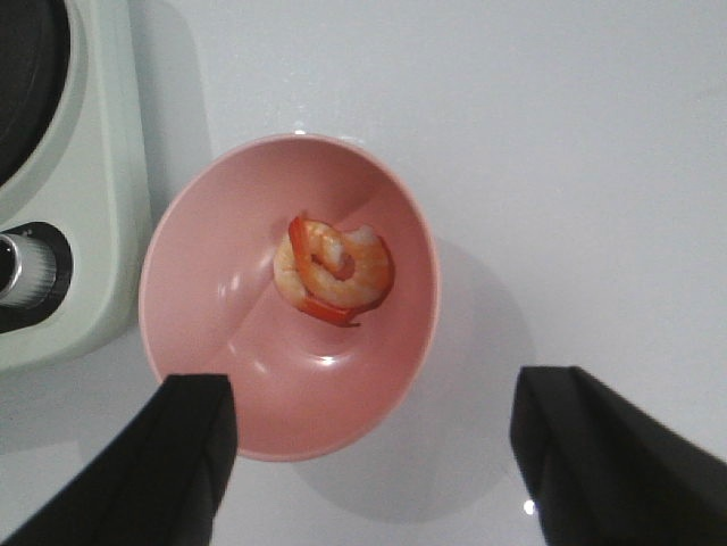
1. Please tell me the depth of the surface at (600, 491) as seen from the camera. A rough figure will do.
Roughly 76 millimetres.
2. What is the distance between the camera and the surface at (308, 127)? A rough figure will do.
That's 310 millimetres.
3. I need the actual distance from the surface at (33, 248) to the surface at (308, 127), not the on-screen one. A rough figure will do.
Best guess: 148 millimetres.
4. What depth would a depth sensor at the camera report for the surface at (342, 158)? A rough figure will do.
238 millimetres.
5. What's the z-distance of the surface at (33, 248) from the camera? A rough figure will do.
258 millimetres.
6. Tell me how far into the scene the surface at (402, 139) sits, measured from the camera. A rough figure will do.
Maybe 292 millimetres.
